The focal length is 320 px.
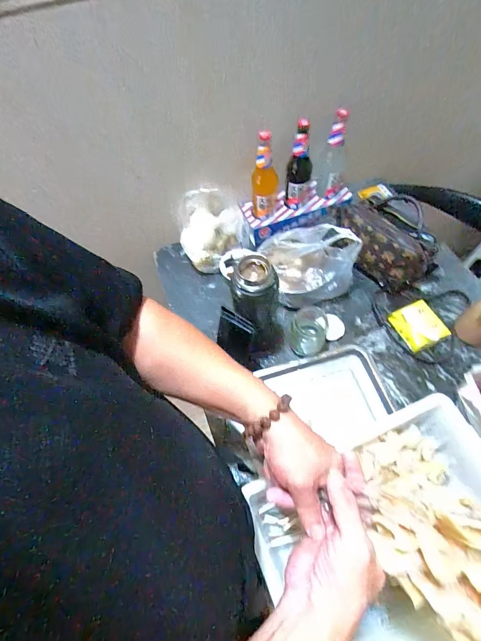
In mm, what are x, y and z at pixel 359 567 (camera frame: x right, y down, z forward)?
(106, 221, 287)

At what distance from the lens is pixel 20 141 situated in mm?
637

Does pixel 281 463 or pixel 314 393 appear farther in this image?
pixel 314 393

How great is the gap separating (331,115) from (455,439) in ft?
2.225

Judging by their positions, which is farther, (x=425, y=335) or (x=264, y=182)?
(x=264, y=182)

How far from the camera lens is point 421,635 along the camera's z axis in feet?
1.445

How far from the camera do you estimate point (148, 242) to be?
94.9cm

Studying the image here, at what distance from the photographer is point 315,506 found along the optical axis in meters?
0.352

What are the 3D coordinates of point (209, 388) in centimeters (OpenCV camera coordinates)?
(-3.6, 8.0, 37.5)

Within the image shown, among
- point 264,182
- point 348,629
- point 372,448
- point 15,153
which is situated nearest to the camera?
point 348,629

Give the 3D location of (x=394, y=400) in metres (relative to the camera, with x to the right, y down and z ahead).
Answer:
(0.332, 0.173, 0.691)

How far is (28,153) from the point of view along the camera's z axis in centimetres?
65.8

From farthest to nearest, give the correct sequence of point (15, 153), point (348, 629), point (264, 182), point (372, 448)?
point (264, 182) → point (15, 153) → point (372, 448) → point (348, 629)

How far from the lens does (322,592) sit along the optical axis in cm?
28.6

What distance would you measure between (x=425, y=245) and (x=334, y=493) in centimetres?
59.4

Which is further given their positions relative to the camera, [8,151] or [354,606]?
[8,151]

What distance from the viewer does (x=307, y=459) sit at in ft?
1.141

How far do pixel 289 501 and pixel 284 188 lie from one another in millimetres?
733

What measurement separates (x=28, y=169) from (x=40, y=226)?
0.551 metres

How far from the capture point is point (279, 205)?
2.843 ft

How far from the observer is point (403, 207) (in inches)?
30.72

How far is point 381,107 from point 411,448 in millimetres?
683

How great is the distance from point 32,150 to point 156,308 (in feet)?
1.723
